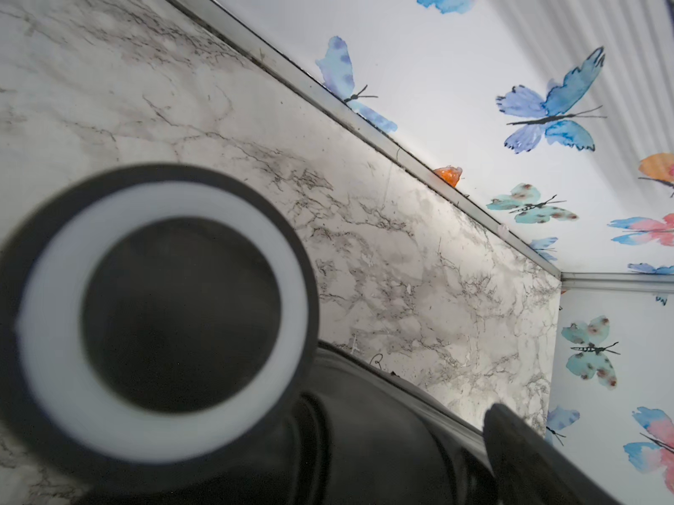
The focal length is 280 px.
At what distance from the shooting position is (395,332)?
1.235 feet

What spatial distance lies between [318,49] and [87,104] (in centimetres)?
19.5

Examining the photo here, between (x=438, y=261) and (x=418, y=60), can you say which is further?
(x=438, y=261)

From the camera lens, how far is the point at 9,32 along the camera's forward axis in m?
0.18

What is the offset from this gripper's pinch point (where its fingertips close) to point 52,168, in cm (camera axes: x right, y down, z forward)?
(-19.6, -10.6, 10.0)

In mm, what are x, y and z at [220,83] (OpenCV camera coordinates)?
(-105, -143, 258)

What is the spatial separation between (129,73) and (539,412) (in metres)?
0.87

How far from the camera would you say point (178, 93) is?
9.39 inches

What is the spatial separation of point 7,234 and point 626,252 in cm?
83.8

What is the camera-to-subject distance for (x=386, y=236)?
370 millimetres

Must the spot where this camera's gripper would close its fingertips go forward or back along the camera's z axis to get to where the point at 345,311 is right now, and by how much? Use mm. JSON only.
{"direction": "forward", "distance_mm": 237}

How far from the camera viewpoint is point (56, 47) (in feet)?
0.65

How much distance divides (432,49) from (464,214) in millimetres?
276

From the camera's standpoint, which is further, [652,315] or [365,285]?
[652,315]

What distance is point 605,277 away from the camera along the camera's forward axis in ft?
2.14

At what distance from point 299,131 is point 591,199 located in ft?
1.40

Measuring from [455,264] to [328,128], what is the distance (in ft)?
0.92

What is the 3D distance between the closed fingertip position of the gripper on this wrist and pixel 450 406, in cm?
42.6

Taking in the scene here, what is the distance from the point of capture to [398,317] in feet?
1.25

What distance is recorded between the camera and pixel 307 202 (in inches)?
12.04

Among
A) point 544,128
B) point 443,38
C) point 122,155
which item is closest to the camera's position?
point 122,155

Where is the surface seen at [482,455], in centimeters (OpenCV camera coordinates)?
(6.2, 8.1, 11.9)

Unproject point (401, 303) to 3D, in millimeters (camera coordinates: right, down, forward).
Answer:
(87, 64, 383)

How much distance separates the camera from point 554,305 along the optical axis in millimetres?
680

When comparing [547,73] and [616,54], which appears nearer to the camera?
[616,54]

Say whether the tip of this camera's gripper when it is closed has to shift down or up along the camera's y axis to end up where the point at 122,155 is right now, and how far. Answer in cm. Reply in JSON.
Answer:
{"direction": "up", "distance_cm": 12.2}

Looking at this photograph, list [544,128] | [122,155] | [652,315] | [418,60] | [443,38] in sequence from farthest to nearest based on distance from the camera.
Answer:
1. [652,315]
2. [544,128]
3. [418,60]
4. [443,38]
5. [122,155]
